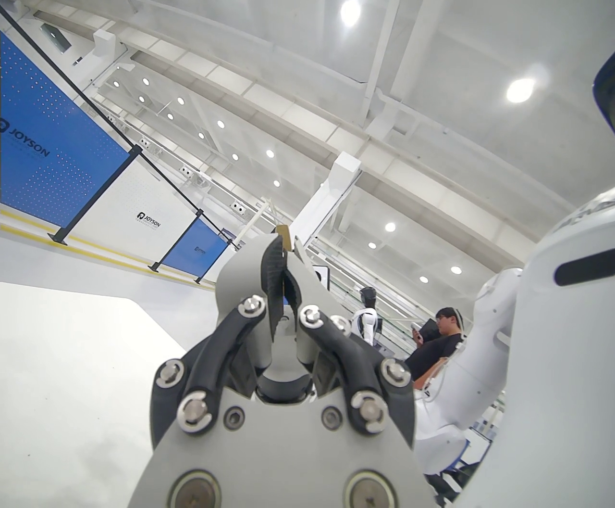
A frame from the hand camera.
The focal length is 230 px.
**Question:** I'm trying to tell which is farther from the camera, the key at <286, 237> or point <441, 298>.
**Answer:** Point <441, 298>.

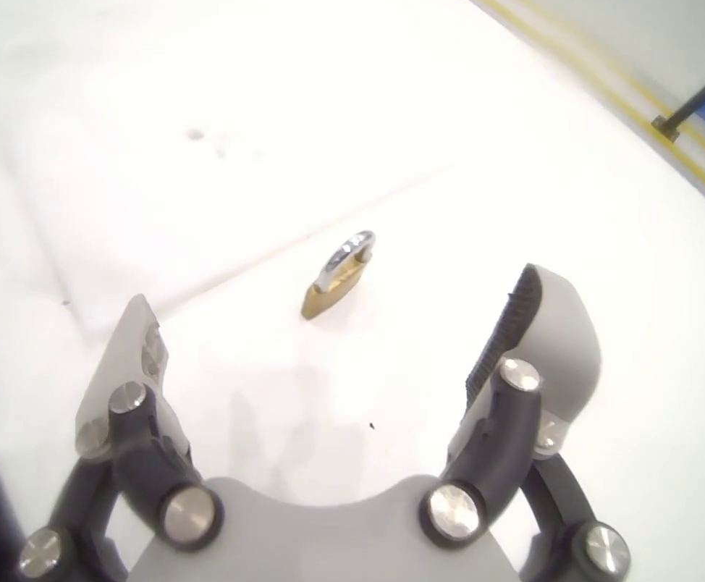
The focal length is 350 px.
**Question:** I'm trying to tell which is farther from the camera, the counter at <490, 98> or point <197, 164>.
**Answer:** The counter at <490, 98>.

